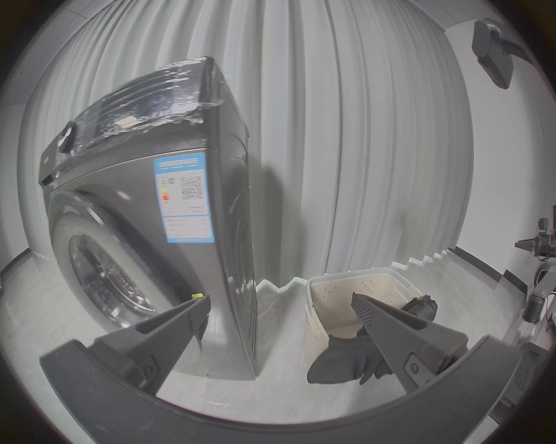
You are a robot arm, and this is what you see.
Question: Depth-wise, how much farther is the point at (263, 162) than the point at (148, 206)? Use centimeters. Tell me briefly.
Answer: The gap is 55.4 cm.

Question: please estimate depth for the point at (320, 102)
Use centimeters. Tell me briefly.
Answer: Roughly 60.3 cm from the viewpoint.

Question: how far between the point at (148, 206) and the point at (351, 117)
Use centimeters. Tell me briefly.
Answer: ~90.4 cm

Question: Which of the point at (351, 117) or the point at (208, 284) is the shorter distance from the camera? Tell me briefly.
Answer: Closer: the point at (208, 284)

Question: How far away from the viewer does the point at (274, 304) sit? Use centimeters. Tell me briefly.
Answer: Approximately 77.6 cm.

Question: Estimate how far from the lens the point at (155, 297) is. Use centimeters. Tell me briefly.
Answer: Around 17.1 cm.

